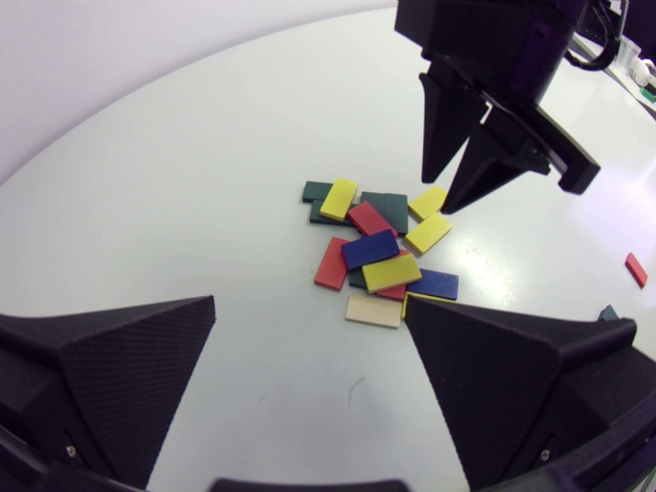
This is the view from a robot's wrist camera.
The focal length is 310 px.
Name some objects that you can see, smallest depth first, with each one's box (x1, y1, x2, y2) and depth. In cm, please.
yellow block: [345, 295, 402, 329]; 21.5 cm
blue block: [407, 269, 459, 301]; 22.2 cm
yellow block: [362, 254, 422, 293]; 22.5 cm
dark green block: [348, 268, 367, 289]; 23.1 cm
blue block: [341, 229, 400, 270]; 23.3 cm
red block: [314, 237, 349, 291]; 23.4 cm
yellow block: [405, 212, 452, 254]; 24.9 cm
red block: [346, 202, 397, 236]; 25.3 cm
dark green block: [381, 193, 409, 235]; 26.2 cm
yellow block: [319, 178, 358, 221]; 26.4 cm
yellow block: [408, 184, 447, 221]; 26.9 cm
dark green block: [302, 181, 332, 203]; 28.1 cm

